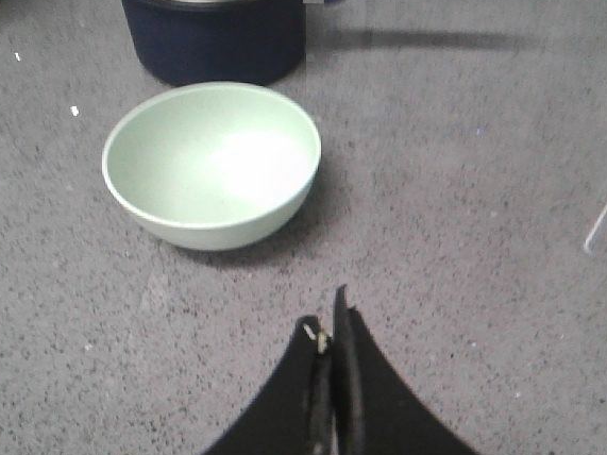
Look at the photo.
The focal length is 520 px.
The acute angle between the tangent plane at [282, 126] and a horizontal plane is 71°.
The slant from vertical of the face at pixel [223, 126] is 25°.
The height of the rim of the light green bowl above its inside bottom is 0.056 m.
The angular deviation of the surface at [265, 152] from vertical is 37°.
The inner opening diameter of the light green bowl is 0.131 m.
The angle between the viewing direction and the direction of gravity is 40°.
